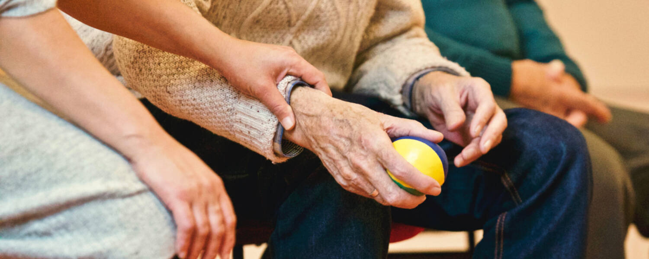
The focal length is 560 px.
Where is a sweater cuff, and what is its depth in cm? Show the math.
Pixel: (278, 137)
Edge pixels: (284, 156), (294, 79)
Span in the image = sqrt((294 - 284)**2 + (156 - 79)**2) = 78 px
True span ~ 8.7 cm
Depth = focal length * true span / span in the image = 560 * 8.7 / 78 = 62.5 cm
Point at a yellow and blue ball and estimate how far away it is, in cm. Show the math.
Pixel: (421, 160)
Edge pixels: (394, 139), (445, 178)
Span in the image = sqrt((445 - 394)**2 + (178 - 139)**2) = 64 px
True span ~ 6.5 cm
Depth = focal length * true span / span in the image = 560 * 6.5 / 64 = 56.9 cm
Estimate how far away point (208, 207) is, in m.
0.499
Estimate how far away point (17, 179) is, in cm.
45.9
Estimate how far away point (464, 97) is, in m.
0.721
